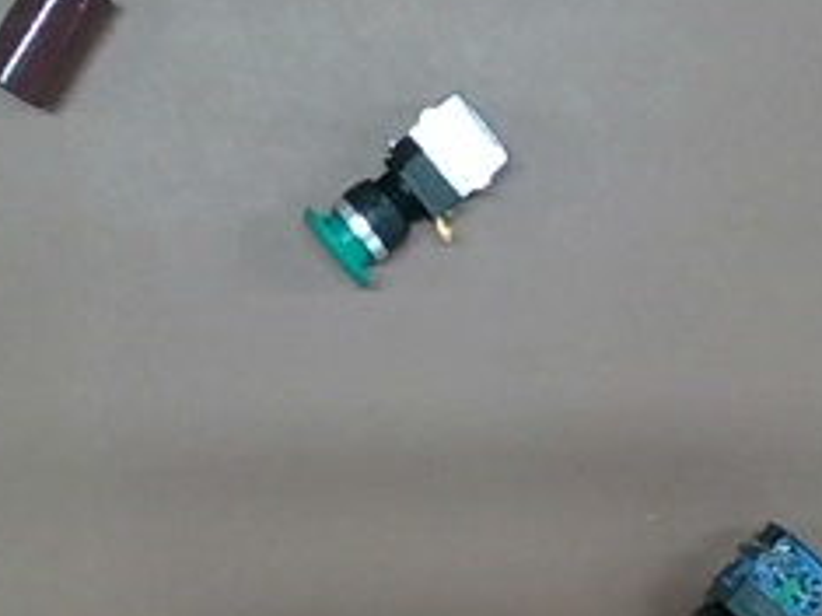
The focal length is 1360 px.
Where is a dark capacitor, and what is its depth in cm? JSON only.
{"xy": [57, 15], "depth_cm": 51.0}
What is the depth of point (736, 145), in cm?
54.0
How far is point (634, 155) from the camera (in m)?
0.54
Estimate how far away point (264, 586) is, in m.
0.57
